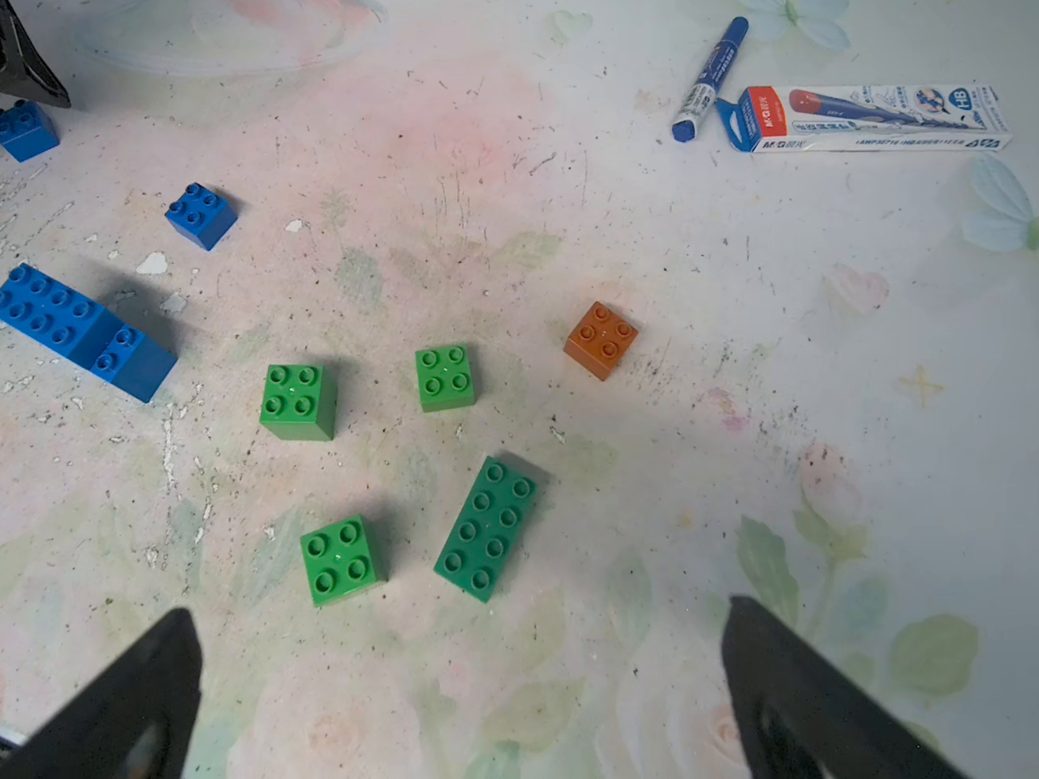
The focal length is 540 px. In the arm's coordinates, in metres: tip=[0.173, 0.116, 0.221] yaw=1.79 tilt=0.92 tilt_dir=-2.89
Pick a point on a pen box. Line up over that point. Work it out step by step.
Pen box: pixel (777, 116)
Where the gripper would land: (467, 604)
Error right in the picture ≈ 0.228 m
Error up in the picture ≈ 0.298 m
Picture right, in the arm's axes = (cos(yaw), sin(yaw)) = (cos(1.79), sin(1.79)) = (-0.217, 0.976)
Picture up, in the arm's axes = (-sin(yaw), cos(yaw)) = (-0.976, -0.217)
Move = error right × picture right + error up × picture up = 0.228 × (-0.217, 0.976) + 0.298 × (-0.976, -0.217) = (-0.340, 0.158) m
Goal = tip + move = (0.173, 0.116) + (-0.340, 0.158) = (-0.167, 0.274) m
Length of the move = √((-0.340)² + 0.158²) = 0.375 m
Lined up already (within 0.02 m)? 0.375 ≥ 0.02, so no
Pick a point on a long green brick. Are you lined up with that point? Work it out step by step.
Long green brick: pixel (479, 545)
Where the gripper would land: (467, 604)
Error right in the picture ≈ 0.007 m
Error up in the picture ≈ 0.026 m
Picture right, in the arm's axes = (cos(yaw), sin(yaw)) = (cos(1.79), sin(1.79)) = (-0.217, 0.976)
Picture up, in the arm's axes = (-sin(yaw), cos(yaw)) = (-0.976, -0.217)
Move = error right × picture right + error up × picture up = 0.007 × (-0.217, 0.976) + 0.026 × (-0.976, -0.217) = (-0.027, 0.001) m
Goal = tip + move = (0.173, 0.116) + (-0.027, 0.001) = (0.146, 0.117) m
Length of the move = √((-0.027)² + 0.001²) = 0.027 m
Lined up (within 0.02 m)? 0.027 ≥ 0.02, so no
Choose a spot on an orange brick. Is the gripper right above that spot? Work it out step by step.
Orange brick: pixel (596, 346)
Where the gripper would land: (467, 604)
Error right in the picture ≈ 0.079 m
Error up in the picture ≈ 0.130 m
Picture right, in the arm's axes = (cos(yaw), sin(yaw)) = (cos(1.79), sin(1.79)) = (-0.217, 0.976)
Picture up, in the arm's axes = (-sin(yaw), cos(yaw)) = (-0.976, -0.217)
Move = error right × picture right + error up × picture up = 0.079 × (-0.217, 0.976) + 0.130 × (-0.976, -0.217) = (-0.144, 0.049) m
Goal = tip + move = (0.173, 0.116) + (-0.144, 0.049) = (0.029, 0.165) m
Length of the move = √((-0.144)² + 0.049²) = 0.152 m
Lined up (within 0.02 m)? 0.152 ≥ 0.02, so no
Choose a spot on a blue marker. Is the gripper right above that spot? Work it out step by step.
Blue marker: pixel (724, 53)
Where the gripper would land: (467, 604)
Error right in the picture ≈ 0.200 m
Error up in the picture ≈ 0.354 m
Picture right, in the arm's axes = (cos(yaw), sin(yaw)) = (cos(1.79), sin(1.79)) = (-0.217, 0.976)
Picture up, in the arm's axes = (-sin(yaw), cos(yaw)) = (-0.976, -0.217)
Move = error right × picture right + error up × picture up = 0.200 × (-0.217, 0.976) + 0.354 × (-0.976, -0.217) = (-0.389, 0.118) m
Goal = tip + move = (0.173, 0.116) + (-0.389, 0.118) = (-0.216, 0.234) m
Length of the move = √((-0.389)² + 0.118²) = 0.407 m
Lined up (within 0.02 m)? 0.407 ≥ 0.02, so no
